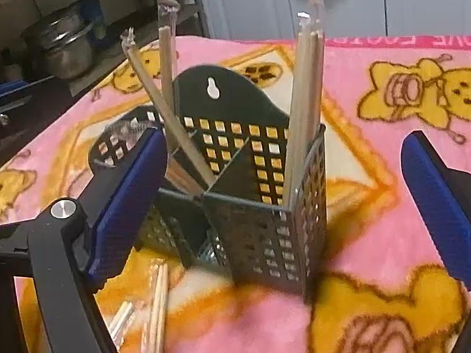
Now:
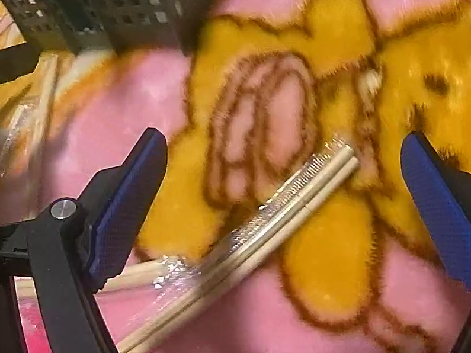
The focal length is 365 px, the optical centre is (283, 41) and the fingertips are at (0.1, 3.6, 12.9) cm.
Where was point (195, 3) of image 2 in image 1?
[315, 255]
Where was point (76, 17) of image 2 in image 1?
[198, 245]
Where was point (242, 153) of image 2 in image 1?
out of view
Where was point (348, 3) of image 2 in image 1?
[446, 282]
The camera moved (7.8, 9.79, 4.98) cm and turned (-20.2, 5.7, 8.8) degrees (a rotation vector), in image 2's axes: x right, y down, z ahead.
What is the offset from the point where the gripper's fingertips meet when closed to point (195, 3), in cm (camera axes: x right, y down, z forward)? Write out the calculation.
Same point in image 1: (315, 255)
Lens distortion: too large to triangulate
Estimated depth ≈ 24.3 cm
Right of the camera ≈ -6.1 cm
Down from the camera ≈ -2.6 cm
From the fingertips = (right, down, depth) - fingertips = (-6.1, -2.6, 24.3) - (0.1, 3.6, 12.9) = (-6.2, -6.2, 11.4) cm
Between the fingers? no
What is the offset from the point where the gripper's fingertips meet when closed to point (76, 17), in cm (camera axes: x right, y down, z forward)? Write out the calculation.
Same point in image 1: (198, 245)
Lens distortion: too large to triangulate
Estimated depth ≈ 24.3 cm
Right of the camera ≈ -15.7 cm
Down from the camera ≈ -1.8 cm
From the fingertips = (right, down, depth) - fingertips = (-15.7, -1.8, 24.3) - (0.1, 3.6, 12.9) = (-15.8, -5.4, 11.4) cm
Between the fingers? no
